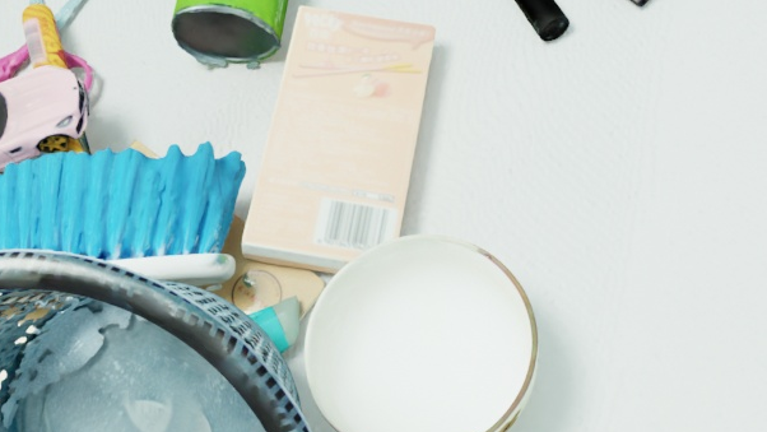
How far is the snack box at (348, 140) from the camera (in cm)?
66.7
